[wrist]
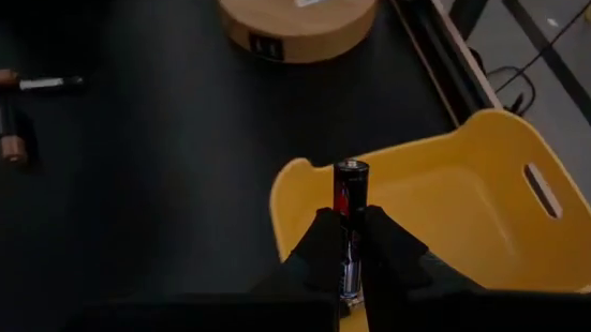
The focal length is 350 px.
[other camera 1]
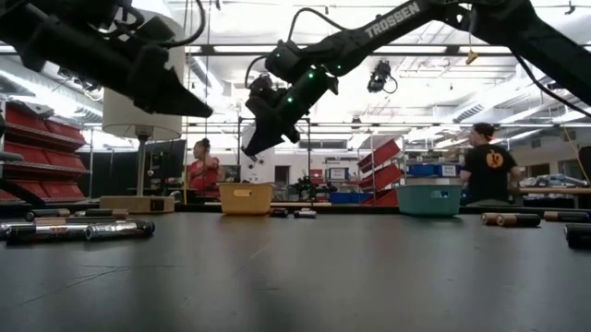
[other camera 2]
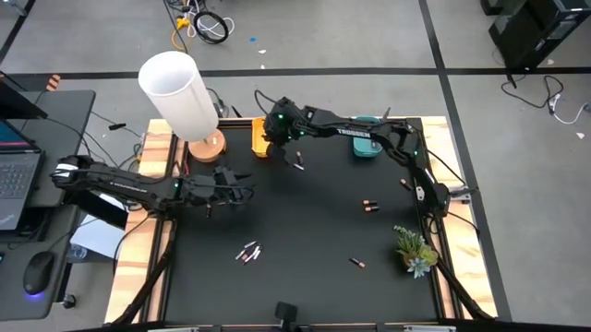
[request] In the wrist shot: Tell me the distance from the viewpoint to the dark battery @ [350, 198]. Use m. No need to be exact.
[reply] 0.10 metres
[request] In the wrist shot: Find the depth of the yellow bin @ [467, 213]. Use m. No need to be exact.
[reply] 0.23 metres
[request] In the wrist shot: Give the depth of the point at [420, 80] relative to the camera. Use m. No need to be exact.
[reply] 0.28 metres
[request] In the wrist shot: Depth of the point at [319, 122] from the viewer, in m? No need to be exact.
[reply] 0.27 metres
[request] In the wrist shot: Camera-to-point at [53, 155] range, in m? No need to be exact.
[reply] 0.26 metres
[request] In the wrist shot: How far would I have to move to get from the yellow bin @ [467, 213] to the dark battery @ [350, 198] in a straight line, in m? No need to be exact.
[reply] 0.16 metres
